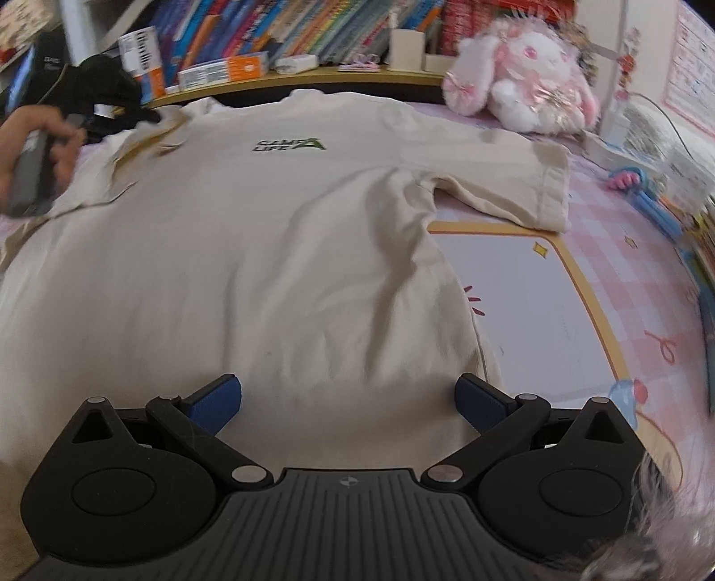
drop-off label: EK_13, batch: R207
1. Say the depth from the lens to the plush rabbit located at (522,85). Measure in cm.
33
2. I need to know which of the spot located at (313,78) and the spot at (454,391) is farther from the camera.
spot located at (313,78)
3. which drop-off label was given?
The drop-off label is EK_13.
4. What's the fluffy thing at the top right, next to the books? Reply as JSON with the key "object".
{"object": "pink and white plush toy"}
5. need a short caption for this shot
Gripper over a beige shirt on a table
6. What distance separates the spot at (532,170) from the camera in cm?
29
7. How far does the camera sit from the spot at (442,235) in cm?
23
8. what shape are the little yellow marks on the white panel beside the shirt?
They're small diamonds.
